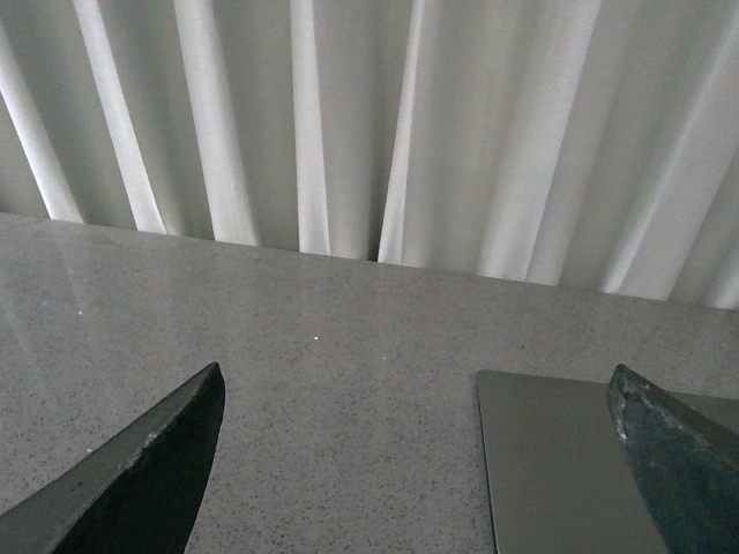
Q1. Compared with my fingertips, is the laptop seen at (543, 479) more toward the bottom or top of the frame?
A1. Bottom

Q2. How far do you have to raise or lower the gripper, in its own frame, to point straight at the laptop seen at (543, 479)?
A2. Down by 0.278 m

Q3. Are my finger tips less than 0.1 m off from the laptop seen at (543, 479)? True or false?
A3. False

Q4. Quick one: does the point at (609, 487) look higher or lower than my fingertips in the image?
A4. Lower

